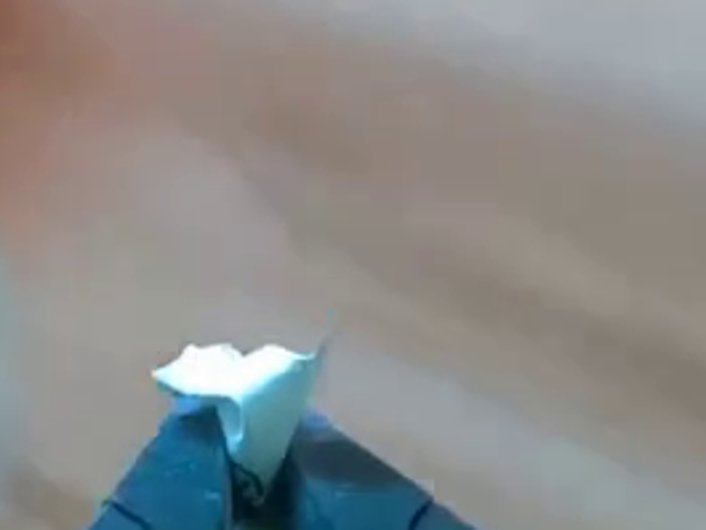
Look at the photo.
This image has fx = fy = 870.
### How far does the point at (33, 528) lie from the point of view of this shot in inches?
6.8

### I want to know how far the point at (86, 38) is from the camera. Use inches.
7.0

### Estimate how far from the lens the point at (233, 251) is. Use inches.
6.9

